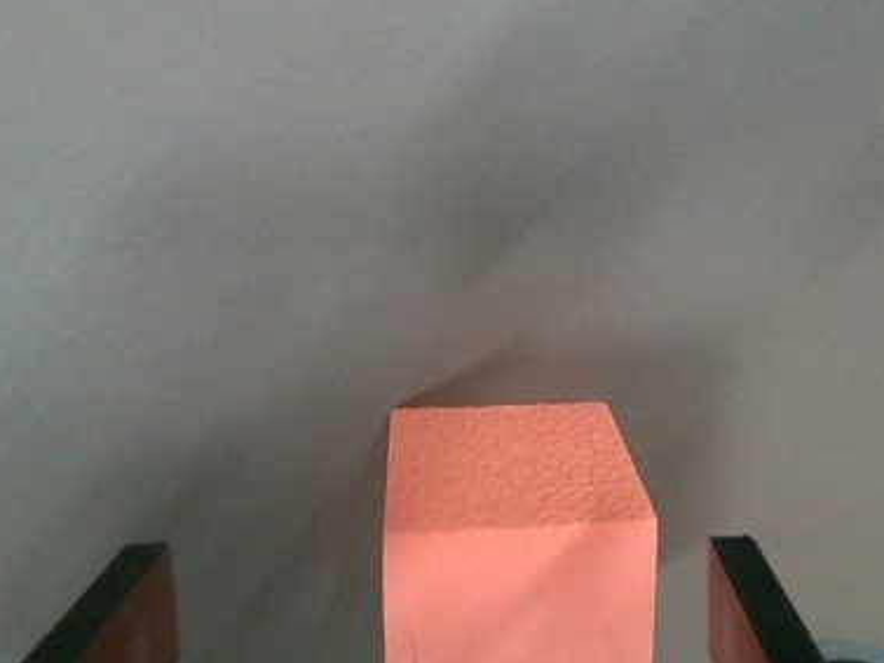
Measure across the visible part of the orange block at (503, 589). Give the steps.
Real span ≈ 5.4 cm
Edges: (385, 589), (655, 589)
Span in the image = 655 - 385 = 270 px
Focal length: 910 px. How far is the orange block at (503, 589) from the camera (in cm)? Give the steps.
Distance = focal length · real span / span in the image = 910 · 5.4 / 270 = 18.2 cm
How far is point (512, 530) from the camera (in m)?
0.177
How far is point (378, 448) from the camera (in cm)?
24.0
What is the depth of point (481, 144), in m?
0.224
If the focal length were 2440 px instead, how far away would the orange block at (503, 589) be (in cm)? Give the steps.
Distance = focal length · real span / span in the image = 2440 · 5.4 / 270 = 48.8 cm
